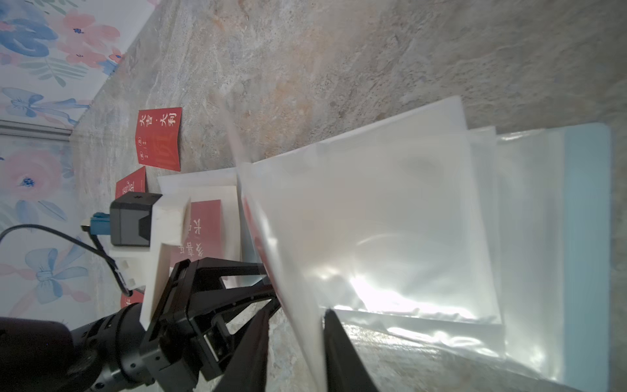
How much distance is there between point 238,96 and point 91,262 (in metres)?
0.659

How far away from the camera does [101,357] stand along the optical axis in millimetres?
164

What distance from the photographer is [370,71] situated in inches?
7.46

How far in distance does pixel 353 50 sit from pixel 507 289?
20.7 cm

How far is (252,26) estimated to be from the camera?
0.256 m

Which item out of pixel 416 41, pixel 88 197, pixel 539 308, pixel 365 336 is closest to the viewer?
pixel 539 308

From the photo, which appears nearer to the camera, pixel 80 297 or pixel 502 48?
pixel 502 48

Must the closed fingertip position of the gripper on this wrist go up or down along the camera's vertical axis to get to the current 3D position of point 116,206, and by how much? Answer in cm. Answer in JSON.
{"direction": "up", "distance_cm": 4.4}

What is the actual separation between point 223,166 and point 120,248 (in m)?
0.158

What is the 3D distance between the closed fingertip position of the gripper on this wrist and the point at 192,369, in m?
0.125

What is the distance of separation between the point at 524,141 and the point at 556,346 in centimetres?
12.1

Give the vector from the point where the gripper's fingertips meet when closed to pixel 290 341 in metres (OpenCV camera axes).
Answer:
(-0.011, 0.104, 0.154)

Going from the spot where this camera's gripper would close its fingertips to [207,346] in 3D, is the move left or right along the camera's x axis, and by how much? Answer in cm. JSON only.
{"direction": "left", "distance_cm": 7.2}

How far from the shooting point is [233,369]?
0.063 m

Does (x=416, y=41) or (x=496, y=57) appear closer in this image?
(x=496, y=57)

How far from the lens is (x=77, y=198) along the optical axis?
0.642 meters

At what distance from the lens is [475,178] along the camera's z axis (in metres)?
0.149

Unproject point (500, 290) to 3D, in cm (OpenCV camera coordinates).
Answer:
(13.6, 5.9, 14.7)

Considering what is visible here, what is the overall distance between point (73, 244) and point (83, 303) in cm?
17.1

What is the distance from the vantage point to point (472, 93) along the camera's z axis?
0.154 metres

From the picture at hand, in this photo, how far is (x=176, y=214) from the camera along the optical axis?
160 mm

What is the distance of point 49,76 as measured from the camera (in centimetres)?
48.5

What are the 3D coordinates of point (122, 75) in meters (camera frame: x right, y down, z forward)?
(-0.355, -0.225, 0.440)

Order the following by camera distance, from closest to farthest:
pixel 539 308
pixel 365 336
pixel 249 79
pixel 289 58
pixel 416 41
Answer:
pixel 539 308
pixel 416 41
pixel 365 336
pixel 289 58
pixel 249 79

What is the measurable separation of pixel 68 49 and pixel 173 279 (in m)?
0.536

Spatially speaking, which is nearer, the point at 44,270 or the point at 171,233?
the point at 171,233

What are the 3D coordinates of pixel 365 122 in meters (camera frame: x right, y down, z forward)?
(0.058, -0.061, 0.194)
